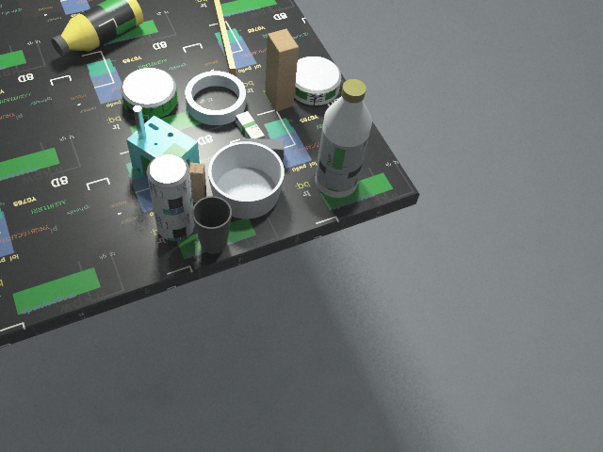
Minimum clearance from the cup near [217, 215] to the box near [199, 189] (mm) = 43 millimetres
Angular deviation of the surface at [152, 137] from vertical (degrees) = 90°
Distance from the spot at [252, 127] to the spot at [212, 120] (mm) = 64 millimetres
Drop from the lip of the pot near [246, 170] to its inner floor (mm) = 49 millimetres
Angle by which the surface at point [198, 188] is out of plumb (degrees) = 0°
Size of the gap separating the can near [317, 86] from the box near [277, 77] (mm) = 6 millimetres
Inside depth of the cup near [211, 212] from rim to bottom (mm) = 72 millimetres
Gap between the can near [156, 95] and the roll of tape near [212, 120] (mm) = 14 millimetres
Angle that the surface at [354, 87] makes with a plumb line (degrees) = 90°
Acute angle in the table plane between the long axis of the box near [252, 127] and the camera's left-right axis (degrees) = 60°
